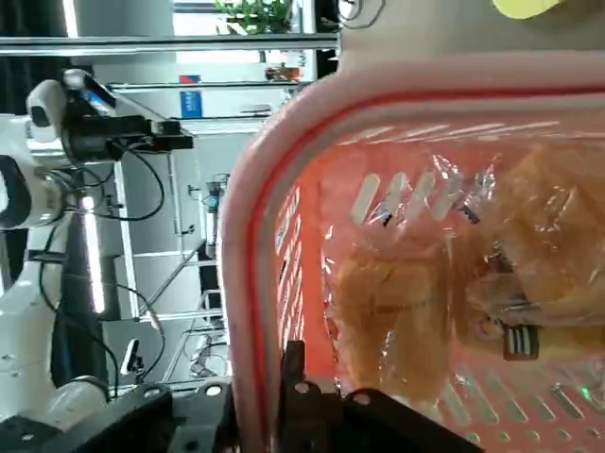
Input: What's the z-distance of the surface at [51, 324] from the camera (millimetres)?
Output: 598 millimetres
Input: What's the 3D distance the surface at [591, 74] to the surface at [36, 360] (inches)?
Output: 28 inches
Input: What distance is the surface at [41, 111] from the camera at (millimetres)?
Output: 493 millimetres
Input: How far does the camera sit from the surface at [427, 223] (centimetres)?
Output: 24 centimetres
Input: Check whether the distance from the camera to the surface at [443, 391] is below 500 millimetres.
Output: Yes
